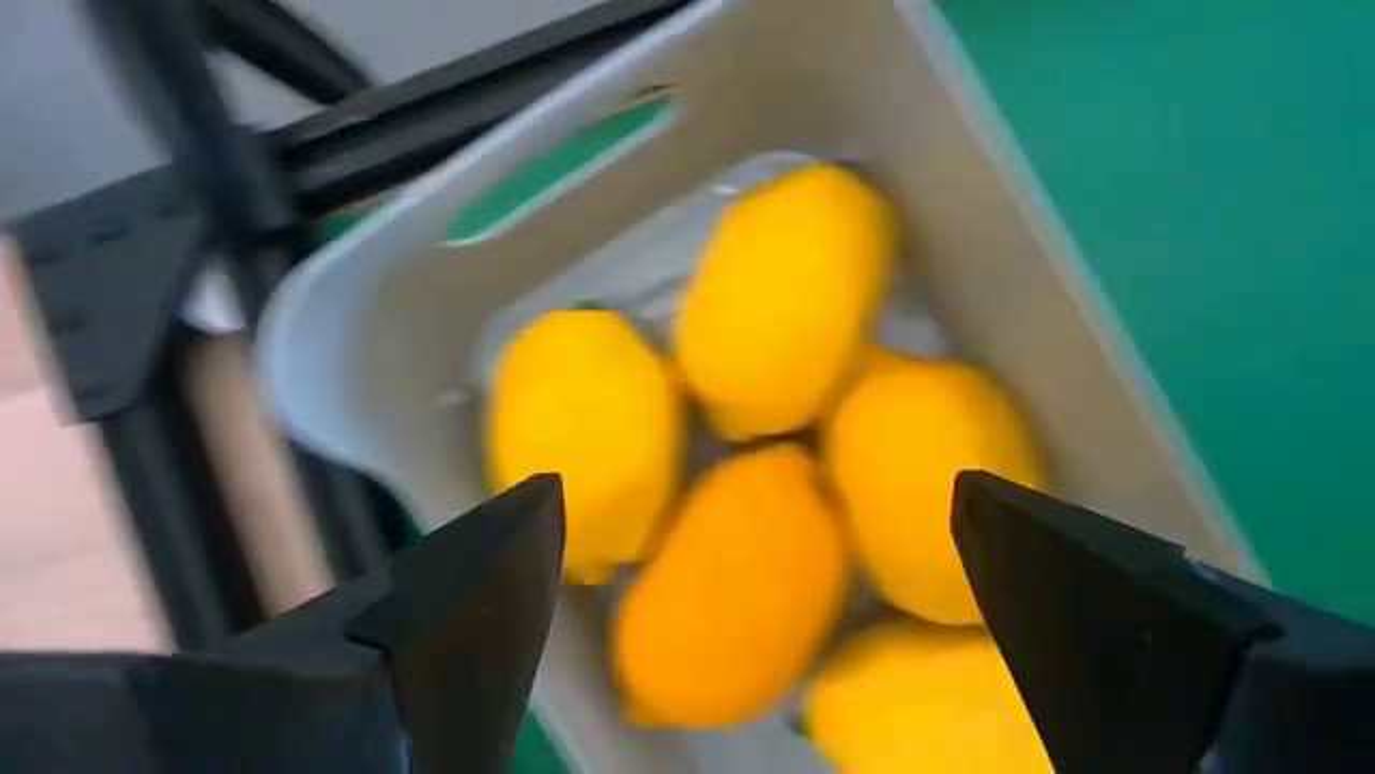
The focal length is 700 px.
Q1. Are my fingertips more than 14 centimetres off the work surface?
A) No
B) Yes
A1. A) No

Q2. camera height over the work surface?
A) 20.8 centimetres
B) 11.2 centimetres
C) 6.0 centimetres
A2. A) 20.8 centimetres

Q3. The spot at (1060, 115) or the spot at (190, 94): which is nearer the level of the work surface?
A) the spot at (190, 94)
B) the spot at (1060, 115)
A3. B) the spot at (1060, 115)

